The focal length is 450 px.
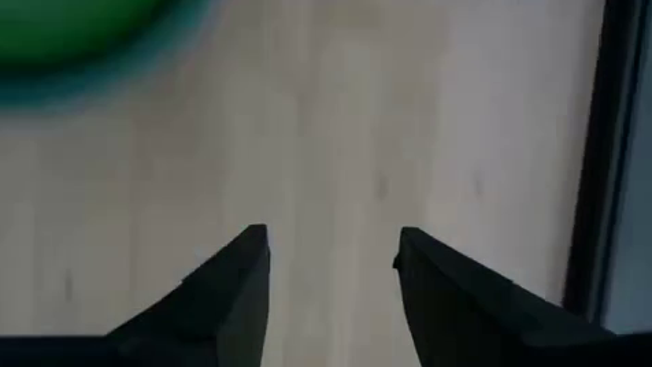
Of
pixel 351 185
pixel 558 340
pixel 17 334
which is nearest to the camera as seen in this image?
pixel 558 340

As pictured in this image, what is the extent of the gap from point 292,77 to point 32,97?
0.13 meters

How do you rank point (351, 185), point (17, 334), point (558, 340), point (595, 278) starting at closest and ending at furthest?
point (558, 340) < point (17, 334) < point (351, 185) < point (595, 278)

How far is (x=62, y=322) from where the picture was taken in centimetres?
21.3

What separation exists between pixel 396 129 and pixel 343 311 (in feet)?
0.38

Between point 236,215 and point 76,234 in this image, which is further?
point 236,215

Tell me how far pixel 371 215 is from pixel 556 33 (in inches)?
7.14

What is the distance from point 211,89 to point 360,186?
104 millimetres

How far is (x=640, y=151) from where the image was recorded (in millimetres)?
334

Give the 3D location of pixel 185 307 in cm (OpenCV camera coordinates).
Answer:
(-2.1, 1.8, 6.4)

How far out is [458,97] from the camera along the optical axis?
28.8 cm

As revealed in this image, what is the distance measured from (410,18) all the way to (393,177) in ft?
0.31

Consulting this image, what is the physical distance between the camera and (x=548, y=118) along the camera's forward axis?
320 mm

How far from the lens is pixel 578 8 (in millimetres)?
317

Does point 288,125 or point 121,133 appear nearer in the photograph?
point 121,133

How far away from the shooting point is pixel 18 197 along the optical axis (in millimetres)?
197

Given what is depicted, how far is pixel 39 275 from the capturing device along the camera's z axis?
0.21m

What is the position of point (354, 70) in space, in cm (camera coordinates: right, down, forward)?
(1.6, -6.5, 25.6)

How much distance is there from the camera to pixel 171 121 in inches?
8.66

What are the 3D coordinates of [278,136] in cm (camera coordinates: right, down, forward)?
(-2.7, -2.6, 24.4)

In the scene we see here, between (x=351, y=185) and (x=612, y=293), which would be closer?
(x=351, y=185)

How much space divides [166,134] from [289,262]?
100mm

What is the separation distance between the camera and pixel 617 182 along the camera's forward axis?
0.33 m
